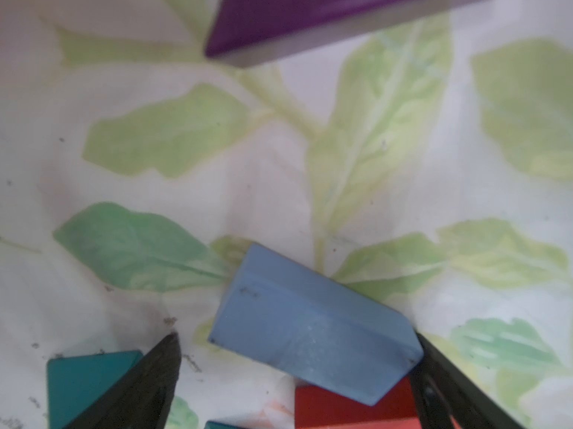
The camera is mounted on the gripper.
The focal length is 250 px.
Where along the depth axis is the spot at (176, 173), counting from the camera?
7.1 centimetres
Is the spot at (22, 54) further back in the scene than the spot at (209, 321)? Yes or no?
no
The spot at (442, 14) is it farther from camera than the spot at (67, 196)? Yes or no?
no
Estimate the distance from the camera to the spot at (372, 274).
8.3 centimetres
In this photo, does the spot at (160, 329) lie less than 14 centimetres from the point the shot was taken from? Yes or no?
yes
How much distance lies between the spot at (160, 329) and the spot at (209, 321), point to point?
1.9 centimetres
